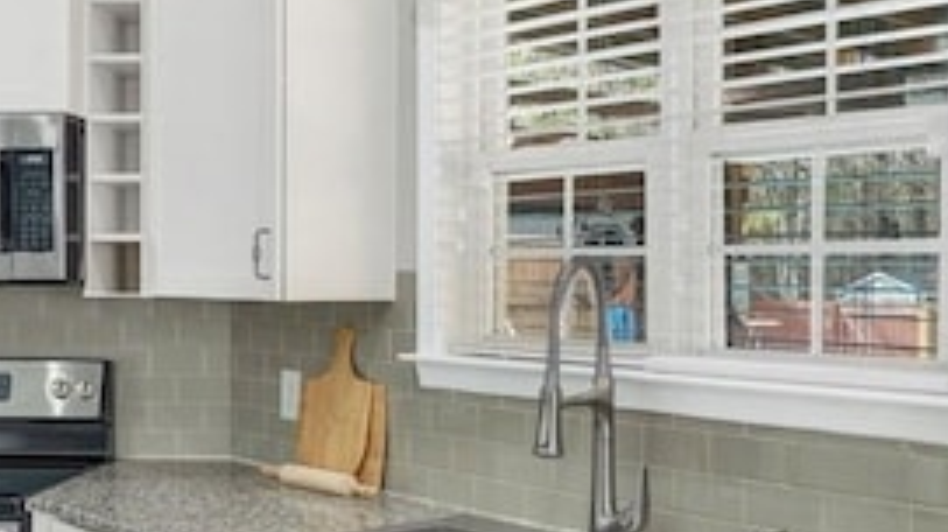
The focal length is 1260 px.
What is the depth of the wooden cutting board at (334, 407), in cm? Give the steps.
Endpoints: (349, 327), (335, 472)
Real span: about 34.5 cm
Span in the image = sqrt((349 - 335)^2 + (472 - 327)^2) = 146 px
Distance from the camera = focal length * real span / span in the image = 1260 * 34.5 / 146 = 297.7 cm
